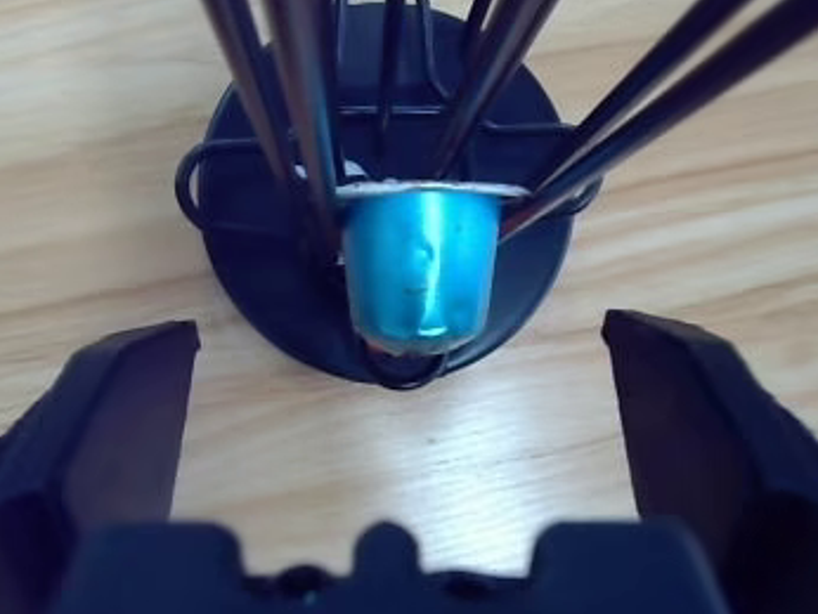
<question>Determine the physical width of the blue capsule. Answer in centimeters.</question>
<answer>2.5</answer>
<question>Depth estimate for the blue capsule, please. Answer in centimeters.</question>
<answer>10.7</answer>
